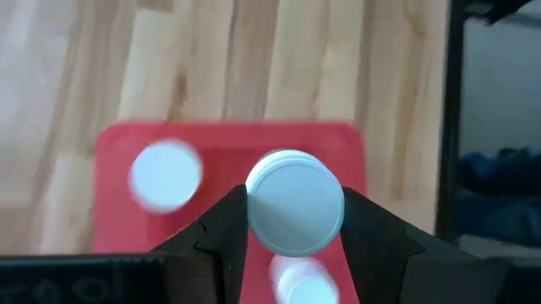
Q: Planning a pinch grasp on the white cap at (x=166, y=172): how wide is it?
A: ~4.8 cm.
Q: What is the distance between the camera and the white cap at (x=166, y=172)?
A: ~18.1 cm.
